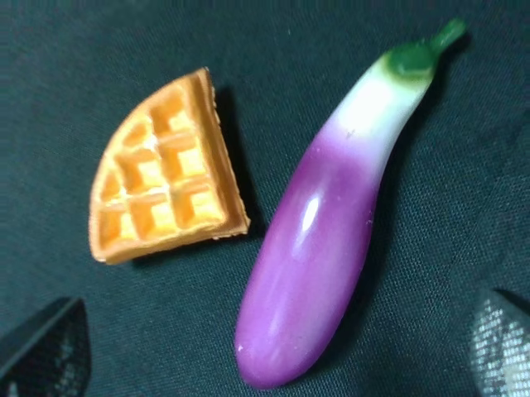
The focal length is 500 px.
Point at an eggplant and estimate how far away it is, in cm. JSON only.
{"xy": [315, 249], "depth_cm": 23.0}
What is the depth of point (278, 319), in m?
0.24
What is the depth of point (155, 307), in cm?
29.6
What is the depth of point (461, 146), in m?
0.26
